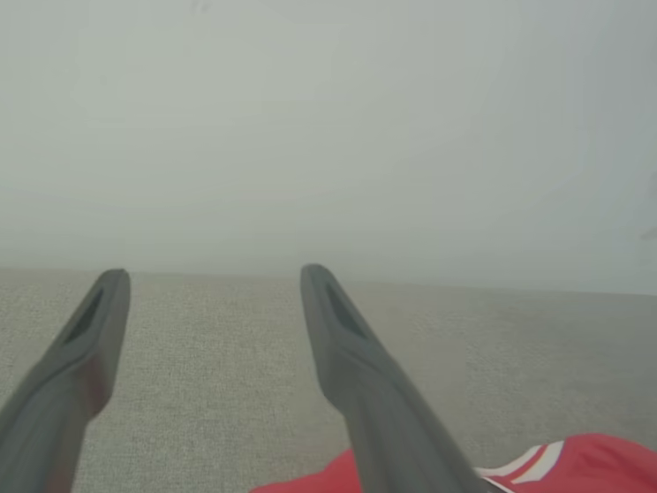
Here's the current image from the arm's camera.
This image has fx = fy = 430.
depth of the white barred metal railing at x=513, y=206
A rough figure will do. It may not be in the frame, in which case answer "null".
null

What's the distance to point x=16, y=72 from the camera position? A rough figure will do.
It's 43 centimeters away.

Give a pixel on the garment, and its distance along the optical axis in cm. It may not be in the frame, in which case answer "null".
x=610, y=491, 25 centimeters

